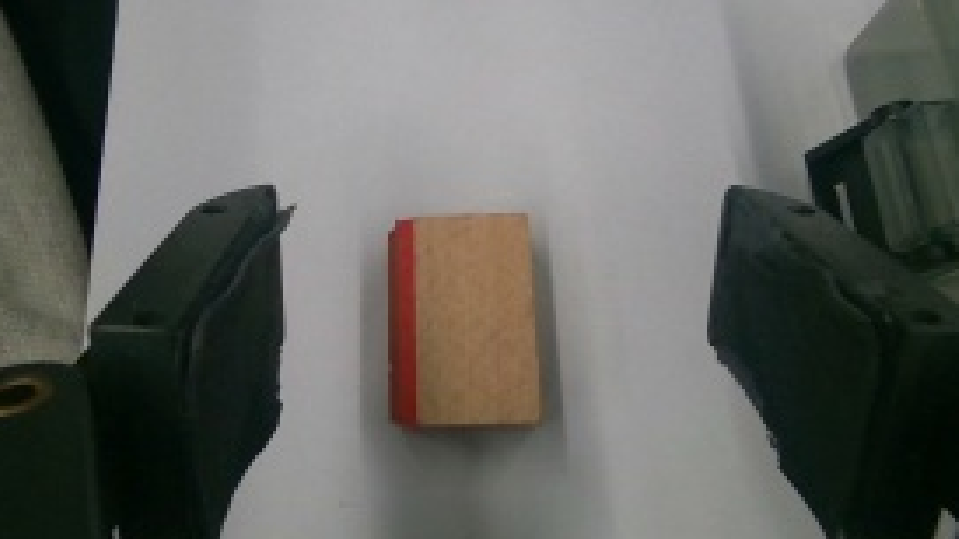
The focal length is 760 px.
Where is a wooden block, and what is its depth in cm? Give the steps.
Pixel: (467, 358)
Endpoints: (459, 219), (467, 425)
Span in the image = √((467 - 459)² + (425 - 219)²) = 206 px
Real span ≈ 3.4 cm
Depth = focal length × real span / span in the image = 760 × 3.4 / 206 = 12.5 cm
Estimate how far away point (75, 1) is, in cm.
27.4
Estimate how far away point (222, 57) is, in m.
0.164
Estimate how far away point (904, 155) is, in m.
0.118
